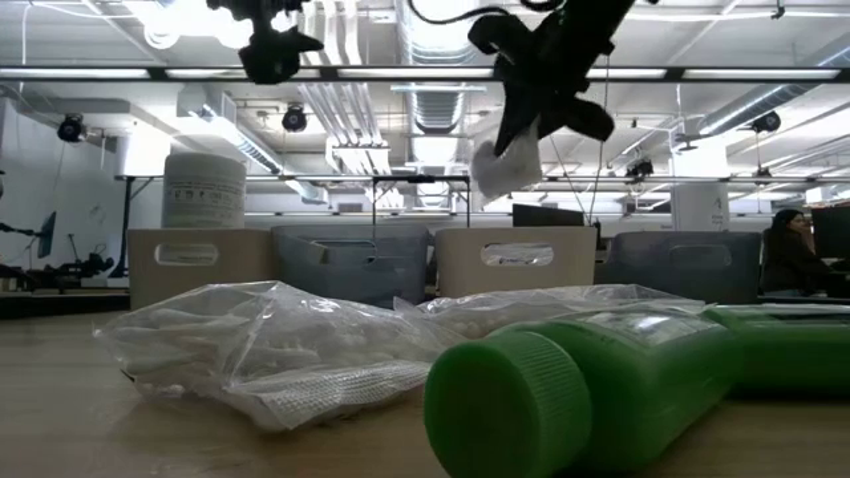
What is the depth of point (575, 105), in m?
0.451
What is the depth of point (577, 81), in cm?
41.6
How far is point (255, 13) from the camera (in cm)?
46.8
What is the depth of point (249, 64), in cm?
49.5
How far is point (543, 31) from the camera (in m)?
0.435
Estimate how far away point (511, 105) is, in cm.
43.7
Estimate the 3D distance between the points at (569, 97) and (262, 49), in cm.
33.0
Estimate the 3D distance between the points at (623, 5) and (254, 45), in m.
0.384
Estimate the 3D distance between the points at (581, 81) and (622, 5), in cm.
7.3
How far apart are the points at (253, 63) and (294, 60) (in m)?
0.057
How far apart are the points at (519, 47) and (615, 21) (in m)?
0.109
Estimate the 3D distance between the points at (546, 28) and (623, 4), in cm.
7.1
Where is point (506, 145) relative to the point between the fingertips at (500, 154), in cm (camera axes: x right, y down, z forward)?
0.5, -0.7, -1.3
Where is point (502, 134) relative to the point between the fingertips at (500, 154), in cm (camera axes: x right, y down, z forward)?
0.1, -1.8, -1.1
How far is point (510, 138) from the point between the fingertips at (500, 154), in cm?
2.3
